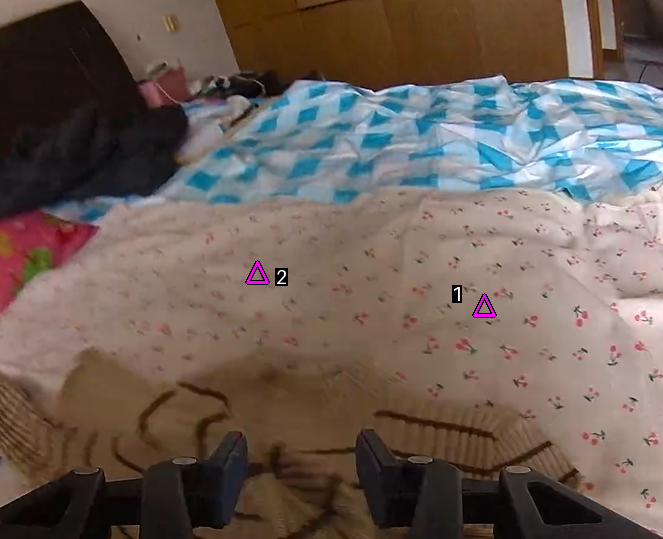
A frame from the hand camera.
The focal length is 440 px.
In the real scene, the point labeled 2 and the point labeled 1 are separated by 0.26 m, point to point.
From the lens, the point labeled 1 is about 0.39 m away.
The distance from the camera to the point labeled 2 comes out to 0.52 m.
